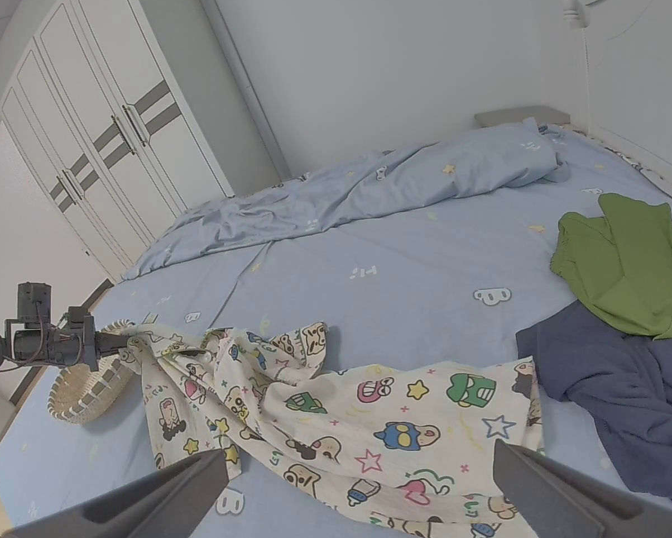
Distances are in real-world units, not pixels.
The segment joining point (444, 457) and point (142, 242) has a length of 2.09 m.
The vector from point (359, 79) to point (592, 171) has a length of 1.25 m.
The distance from the camera to point (359, 79) is 1.42 m.
The camera sees point (592, 171) at a depth of 0.56 m.
Point (587, 438) appears at a camera distance of 0.18 m.
Seen from the camera, point (444, 457) lies at a depth of 0.21 m.
